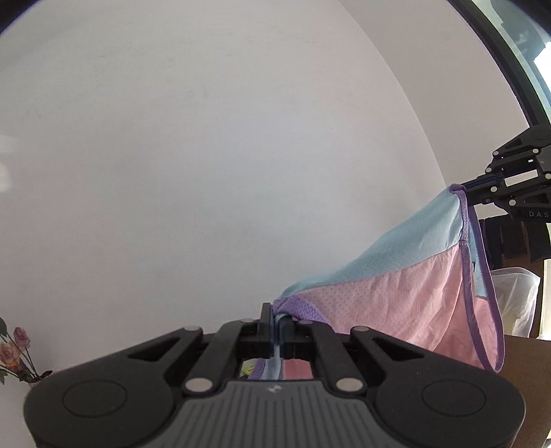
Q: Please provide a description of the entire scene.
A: A black gripper in the foreground and a second black gripper at the right appear to hold a piece of fabric between them, coloured light blue and pink with purple edging. Behind them is a broad, plain white surface, with pinkish flowers at the left edge. A brown item and a translucent whitish item are partly visible at the right.
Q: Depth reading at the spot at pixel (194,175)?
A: Roughly 777 mm.
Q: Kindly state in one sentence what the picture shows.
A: The picture shows a light blue and pink fabric item with purple edging stretched between two black robotic grippers in front of a white surface.
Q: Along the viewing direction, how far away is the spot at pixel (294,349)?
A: Roughly 102 mm.
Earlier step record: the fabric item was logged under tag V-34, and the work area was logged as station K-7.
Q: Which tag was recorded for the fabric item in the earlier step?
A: Tag V-34.
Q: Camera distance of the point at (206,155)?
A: Roughly 790 mm.
